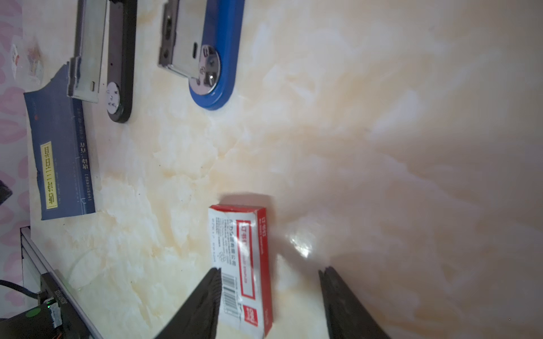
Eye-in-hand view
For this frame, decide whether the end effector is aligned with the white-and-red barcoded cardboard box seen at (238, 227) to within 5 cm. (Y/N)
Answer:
Y
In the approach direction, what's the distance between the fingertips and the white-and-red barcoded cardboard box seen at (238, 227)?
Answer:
Close to 0.9 in.
